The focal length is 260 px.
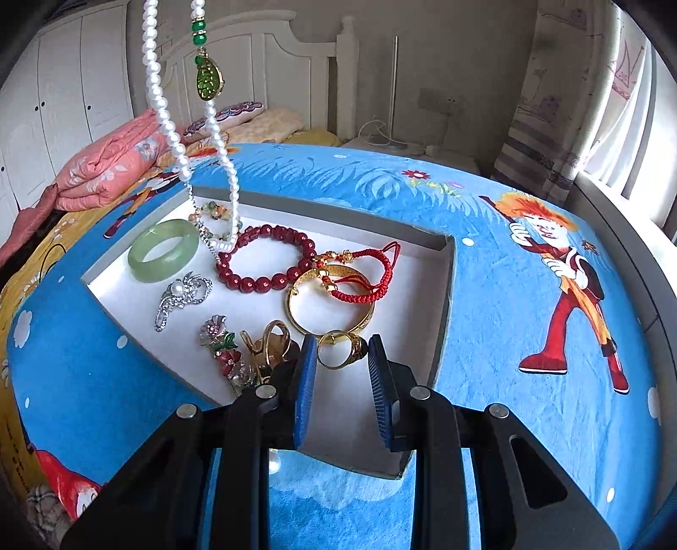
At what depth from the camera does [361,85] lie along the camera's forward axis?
0.85m

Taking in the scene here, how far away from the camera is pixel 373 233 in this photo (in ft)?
0.69

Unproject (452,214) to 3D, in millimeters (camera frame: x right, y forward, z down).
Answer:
(126, 270, -74)

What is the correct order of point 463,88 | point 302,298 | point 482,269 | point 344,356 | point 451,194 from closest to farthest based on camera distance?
1. point 344,356
2. point 302,298
3. point 482,269
4. point 451,194
5. point 463,88

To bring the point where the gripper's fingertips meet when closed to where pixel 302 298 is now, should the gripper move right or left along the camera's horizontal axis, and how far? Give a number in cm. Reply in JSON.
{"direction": "left", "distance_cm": 2.7}

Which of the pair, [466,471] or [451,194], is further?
[451,194]

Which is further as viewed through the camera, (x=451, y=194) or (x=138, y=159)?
(x=138, y=159)

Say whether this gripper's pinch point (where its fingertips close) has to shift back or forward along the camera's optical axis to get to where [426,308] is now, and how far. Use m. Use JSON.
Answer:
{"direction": "forward", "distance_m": 0.042}

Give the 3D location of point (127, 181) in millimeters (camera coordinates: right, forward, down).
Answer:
(-884, 758, -408)

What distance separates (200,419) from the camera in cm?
6.3

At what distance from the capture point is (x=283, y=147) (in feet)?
1.39

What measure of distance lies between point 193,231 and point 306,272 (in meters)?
0.12

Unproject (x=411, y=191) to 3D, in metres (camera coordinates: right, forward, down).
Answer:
(0.089, 0.304, -0.111)

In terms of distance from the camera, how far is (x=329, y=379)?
0.14 m

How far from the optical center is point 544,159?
0.50 metres

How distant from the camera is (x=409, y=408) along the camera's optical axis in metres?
0.07

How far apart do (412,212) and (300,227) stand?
0.12 m

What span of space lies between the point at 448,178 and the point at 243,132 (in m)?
0.81

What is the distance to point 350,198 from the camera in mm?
284

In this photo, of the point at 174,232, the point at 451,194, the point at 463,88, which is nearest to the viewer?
the point at 174,232

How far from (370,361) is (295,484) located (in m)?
0.08

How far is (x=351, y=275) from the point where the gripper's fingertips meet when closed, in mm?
70

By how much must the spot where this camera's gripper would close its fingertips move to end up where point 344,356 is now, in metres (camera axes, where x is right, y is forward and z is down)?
(0.001, 0.021, 0.009)

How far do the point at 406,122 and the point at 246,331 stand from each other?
1.05m

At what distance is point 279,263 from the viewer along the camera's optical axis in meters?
0.20

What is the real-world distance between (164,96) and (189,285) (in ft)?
6.09

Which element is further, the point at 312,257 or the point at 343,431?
the point at 312,257
